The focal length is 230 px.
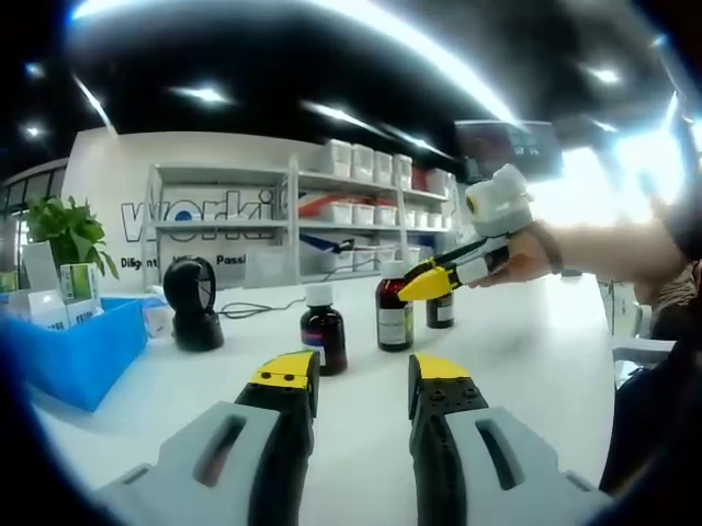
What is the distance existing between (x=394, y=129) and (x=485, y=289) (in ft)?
9.003

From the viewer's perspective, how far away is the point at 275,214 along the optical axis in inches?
98.17

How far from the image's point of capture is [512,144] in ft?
2.819

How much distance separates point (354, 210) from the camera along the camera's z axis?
96.34 inches

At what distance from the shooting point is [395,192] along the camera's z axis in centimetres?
280.4

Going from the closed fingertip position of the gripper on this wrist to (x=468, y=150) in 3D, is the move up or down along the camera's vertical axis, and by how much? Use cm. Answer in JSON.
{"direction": "up", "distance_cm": 56.3}

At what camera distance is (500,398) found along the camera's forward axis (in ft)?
0.461

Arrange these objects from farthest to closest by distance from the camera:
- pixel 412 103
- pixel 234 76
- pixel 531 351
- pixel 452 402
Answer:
pixel 412 103
pixel 234 76
pixel 531 351
pixel 452 402

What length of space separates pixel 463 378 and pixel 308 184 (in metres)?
2.477

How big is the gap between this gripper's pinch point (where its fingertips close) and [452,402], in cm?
6.8

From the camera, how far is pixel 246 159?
2.381 m

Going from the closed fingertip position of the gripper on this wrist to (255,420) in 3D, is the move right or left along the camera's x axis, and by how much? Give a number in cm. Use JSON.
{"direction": "left", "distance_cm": 3.0}

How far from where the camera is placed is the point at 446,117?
2498 mm

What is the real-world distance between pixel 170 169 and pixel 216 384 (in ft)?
7.180

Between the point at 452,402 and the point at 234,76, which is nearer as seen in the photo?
the point at 452,402

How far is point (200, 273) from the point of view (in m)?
0.279

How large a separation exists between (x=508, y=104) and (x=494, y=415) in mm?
3285

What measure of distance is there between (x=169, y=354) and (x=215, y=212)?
2411 millimetres

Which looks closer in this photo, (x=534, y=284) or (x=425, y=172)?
(x=534, y=284)

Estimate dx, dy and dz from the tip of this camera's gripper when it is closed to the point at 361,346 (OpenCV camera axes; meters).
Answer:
(0.008, 0.073, 0.177)

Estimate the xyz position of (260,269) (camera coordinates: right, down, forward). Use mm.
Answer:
(-816, 104, 1846)

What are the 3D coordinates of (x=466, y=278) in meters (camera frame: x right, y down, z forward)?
(0.120, 0.024, 0.235)

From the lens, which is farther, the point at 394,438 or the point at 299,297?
the point at 299,297

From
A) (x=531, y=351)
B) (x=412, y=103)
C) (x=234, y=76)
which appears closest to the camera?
(x=531, y=351)

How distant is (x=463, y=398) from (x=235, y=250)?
8.389 ft

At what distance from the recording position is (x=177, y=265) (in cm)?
25.8

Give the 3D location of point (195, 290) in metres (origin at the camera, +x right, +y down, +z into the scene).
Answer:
(-0.224, 0.048, 0.264)
